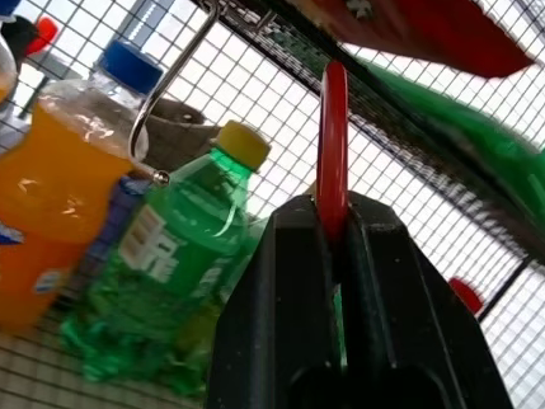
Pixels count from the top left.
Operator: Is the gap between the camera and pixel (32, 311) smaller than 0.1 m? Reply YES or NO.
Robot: NO
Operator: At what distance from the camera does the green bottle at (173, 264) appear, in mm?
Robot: I'd say 287 mm.
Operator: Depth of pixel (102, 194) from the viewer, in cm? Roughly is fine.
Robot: Looks like 27 cm.
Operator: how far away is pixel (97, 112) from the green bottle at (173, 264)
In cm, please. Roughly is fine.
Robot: Roughly 9 cm in a straight line.
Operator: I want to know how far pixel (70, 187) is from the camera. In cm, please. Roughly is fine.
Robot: It's 26 cm away.
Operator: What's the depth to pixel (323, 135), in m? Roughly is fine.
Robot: I'd estimate 0.09 m.
